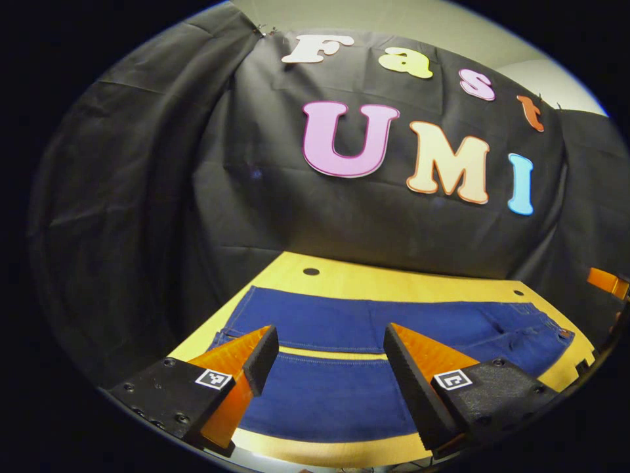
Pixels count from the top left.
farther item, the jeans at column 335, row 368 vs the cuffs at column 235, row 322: the cuffs
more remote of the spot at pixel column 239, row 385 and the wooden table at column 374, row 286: the wooden table at column 374, row 286
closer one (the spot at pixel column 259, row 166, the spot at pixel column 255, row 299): the spot at pixel column 255, row 299
